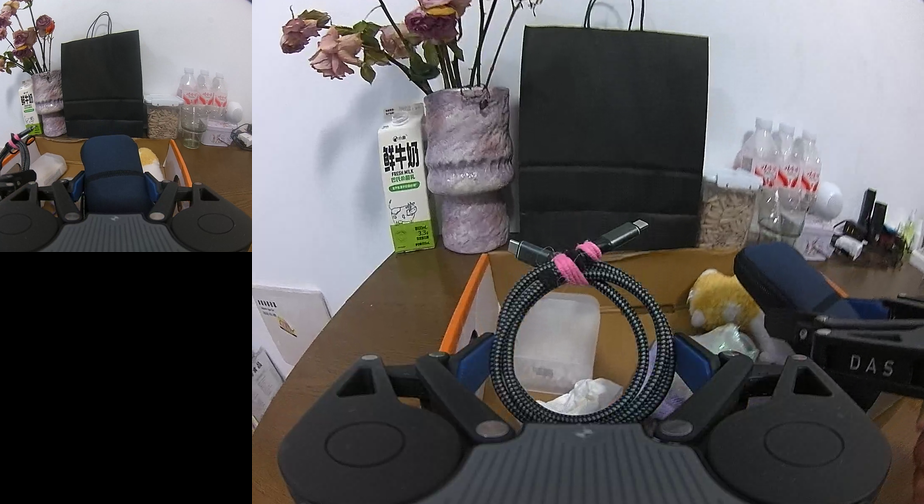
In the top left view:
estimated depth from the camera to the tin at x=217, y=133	38.2 centimeters.
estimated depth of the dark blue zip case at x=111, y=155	11.8 centimeters.
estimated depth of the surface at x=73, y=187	8.8 centimeters.
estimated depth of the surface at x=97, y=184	10.0 centimeters.
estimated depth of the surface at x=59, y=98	45.7 centimeters.
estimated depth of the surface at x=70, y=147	31.2 centimeters.
